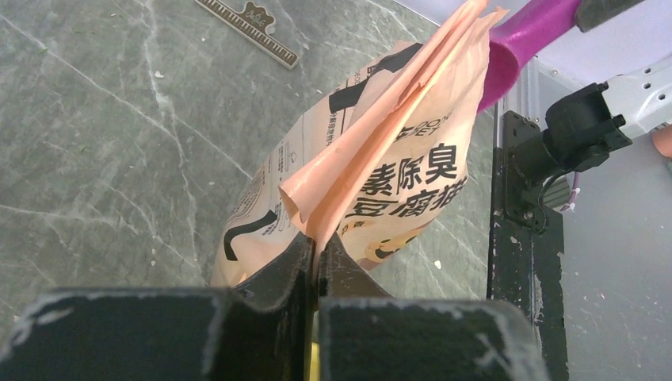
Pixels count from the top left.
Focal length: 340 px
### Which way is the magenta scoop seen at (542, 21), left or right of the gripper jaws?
Confirmed: right.

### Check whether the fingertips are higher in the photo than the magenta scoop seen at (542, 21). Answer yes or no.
No.

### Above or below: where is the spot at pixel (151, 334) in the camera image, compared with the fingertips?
In the camera image, the spot at pixel (151, 334) is below the fingertips.

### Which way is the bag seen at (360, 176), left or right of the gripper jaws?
Confirmed: right.

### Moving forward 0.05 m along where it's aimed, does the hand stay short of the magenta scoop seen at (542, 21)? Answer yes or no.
yes

